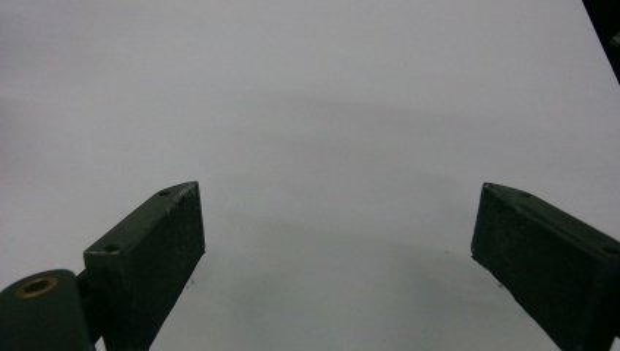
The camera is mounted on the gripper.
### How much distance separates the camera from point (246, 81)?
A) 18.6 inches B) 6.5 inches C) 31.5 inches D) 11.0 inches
B

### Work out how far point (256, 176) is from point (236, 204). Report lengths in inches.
0.6 inches.

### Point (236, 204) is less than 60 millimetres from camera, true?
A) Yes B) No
B

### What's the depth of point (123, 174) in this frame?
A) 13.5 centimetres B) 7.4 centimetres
A

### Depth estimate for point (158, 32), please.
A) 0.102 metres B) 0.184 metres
B

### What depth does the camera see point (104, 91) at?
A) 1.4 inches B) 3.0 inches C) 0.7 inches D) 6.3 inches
D

